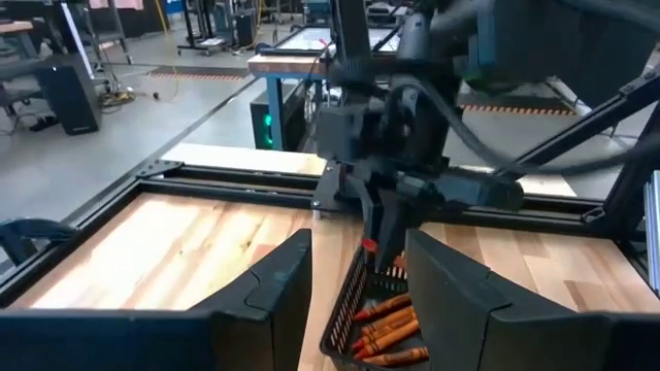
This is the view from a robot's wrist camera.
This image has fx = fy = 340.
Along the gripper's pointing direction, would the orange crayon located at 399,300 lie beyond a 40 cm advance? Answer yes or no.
no
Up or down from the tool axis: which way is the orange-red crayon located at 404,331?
down
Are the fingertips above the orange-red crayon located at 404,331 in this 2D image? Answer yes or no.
yes
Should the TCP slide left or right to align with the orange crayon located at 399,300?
right
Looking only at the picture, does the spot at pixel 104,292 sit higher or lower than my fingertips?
lower
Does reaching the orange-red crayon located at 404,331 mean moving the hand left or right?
right
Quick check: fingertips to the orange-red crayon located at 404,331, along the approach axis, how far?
16.9 cm
